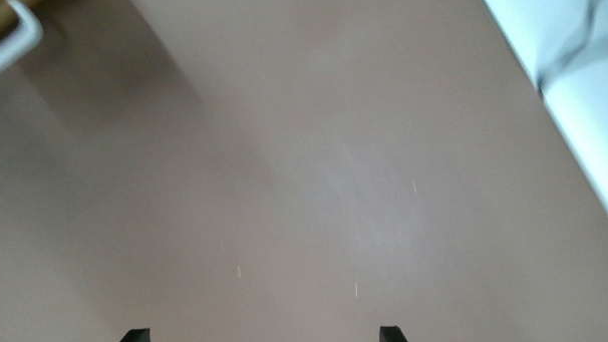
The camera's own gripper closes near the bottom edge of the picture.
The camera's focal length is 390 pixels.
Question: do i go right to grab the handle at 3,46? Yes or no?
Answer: no

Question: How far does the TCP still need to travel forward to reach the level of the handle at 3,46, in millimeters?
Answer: 247 millimeters

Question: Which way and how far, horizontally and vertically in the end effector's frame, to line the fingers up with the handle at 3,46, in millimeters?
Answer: left: 275 millimeters / up: 180 millimeters

